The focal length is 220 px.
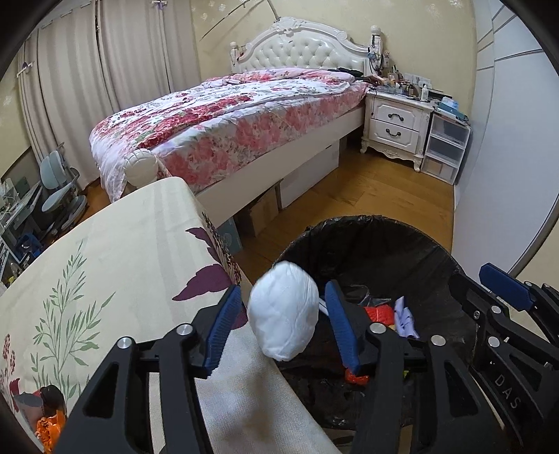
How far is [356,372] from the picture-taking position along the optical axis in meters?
0.06

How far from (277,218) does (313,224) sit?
20.2cm

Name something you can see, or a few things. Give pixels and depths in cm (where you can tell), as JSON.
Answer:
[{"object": "black liner", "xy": [377, 241], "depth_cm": 30.4}, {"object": "bed", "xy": [227, 122], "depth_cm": 61.6}, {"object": "nightstand", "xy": [398, 122], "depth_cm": 129.0}, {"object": "cream plant-print cloth", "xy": [115, 265], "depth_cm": 17.8}, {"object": "white crumpled wad", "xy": [284, 316], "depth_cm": 11.5}, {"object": "orange wrapper", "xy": [49, 428]}]

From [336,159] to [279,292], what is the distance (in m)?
1.51

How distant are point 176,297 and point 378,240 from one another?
279mm

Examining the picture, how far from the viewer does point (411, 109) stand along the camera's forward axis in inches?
45.36

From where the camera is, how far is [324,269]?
33.1 cm

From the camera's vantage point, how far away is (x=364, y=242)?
311 millimetres

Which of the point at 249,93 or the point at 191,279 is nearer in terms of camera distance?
the point at 191,279

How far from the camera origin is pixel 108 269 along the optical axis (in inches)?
6.88

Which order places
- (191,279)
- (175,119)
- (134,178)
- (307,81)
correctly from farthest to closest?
(307,81), (175,119), (134,178), (191,279)

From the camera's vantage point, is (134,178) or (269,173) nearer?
(134,178)

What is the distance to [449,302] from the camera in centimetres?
21.1

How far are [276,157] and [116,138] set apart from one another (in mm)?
748

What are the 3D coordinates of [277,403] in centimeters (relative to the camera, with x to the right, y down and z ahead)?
(-0.2, 10.4, 10.2)

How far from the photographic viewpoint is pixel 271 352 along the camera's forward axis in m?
0.11

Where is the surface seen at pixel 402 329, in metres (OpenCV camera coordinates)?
(0.158, 0.124, 0.227)

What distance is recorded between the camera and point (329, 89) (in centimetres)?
102.1
